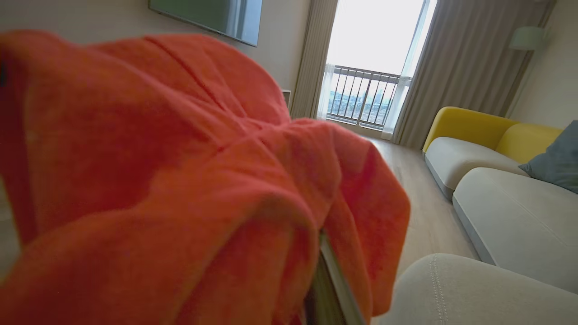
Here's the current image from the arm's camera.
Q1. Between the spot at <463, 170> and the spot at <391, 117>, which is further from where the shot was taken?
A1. The spot at <391, 117>

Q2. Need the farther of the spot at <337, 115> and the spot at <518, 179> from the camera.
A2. The spot at <337, 115>

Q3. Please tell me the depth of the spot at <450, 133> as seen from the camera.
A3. 2.32 meters

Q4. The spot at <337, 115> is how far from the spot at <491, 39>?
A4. 2.07 meters

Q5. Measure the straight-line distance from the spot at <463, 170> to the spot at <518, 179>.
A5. 0.34 meters

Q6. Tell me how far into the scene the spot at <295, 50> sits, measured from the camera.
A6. 3.22 meters

